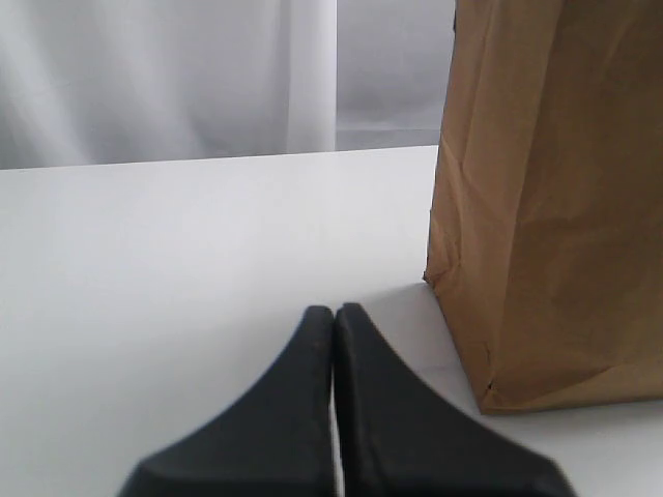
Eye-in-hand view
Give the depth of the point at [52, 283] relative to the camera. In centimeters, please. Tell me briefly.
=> The z-distance from the camera to the point at [52, 283] is 44.1 centimeters.
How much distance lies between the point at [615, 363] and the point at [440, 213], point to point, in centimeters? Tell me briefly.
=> The estimated distance from the point at [440, 213] to the point at [615, 363] is 14.2 centimeters.
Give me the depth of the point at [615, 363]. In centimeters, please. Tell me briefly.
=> Looking through the camera, the point at [615, 363] is about 28.7 centimeters away.
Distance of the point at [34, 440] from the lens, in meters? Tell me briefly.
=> The range from the camera to the point at [34, 440] is 0.311 meters.
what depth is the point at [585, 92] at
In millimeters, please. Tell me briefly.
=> The point at [585, 92] appears at a camera distance of 219 millimeters.
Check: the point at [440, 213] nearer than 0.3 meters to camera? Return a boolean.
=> False
